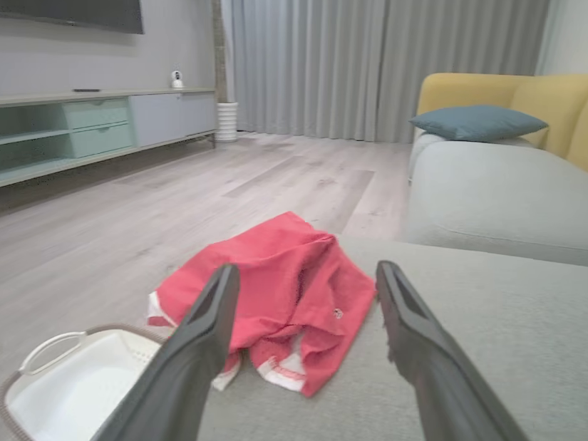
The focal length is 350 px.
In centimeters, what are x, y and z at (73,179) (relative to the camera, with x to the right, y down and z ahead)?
(-134.9, -24.7, 216.4)

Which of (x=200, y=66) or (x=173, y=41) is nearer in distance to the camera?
(x=173, y=41)

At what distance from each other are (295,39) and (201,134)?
1613 mm

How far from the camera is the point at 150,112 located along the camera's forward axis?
2369mm

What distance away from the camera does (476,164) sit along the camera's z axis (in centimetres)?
107.2

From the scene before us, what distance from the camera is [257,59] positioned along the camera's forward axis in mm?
3935

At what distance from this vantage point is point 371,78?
3.608 meters

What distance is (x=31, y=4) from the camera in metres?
1.812

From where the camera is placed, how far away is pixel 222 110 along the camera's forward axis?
10.952 ft

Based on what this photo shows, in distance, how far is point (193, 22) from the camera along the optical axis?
3.213m

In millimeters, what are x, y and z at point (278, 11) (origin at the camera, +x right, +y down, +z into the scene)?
(-159, -2159, 3702)

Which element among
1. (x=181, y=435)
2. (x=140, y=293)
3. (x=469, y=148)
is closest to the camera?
(x=181, y=435)

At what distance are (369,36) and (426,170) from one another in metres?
2.868

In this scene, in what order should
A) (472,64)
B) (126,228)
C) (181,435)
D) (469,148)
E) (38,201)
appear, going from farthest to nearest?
(472,64), (38,201), (126,228), (469,148), (181,435)

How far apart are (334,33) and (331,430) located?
155.05 inches

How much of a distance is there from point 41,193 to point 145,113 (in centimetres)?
80.1

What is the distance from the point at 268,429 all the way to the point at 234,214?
4.767 feet

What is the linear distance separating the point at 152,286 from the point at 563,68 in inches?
118.86

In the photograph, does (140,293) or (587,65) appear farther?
(587,65)

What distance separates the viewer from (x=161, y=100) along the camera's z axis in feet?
8.068

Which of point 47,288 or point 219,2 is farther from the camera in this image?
point 219,2

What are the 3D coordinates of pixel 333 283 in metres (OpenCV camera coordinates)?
(0.036, 0.058, 0.319)

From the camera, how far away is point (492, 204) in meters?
0.735
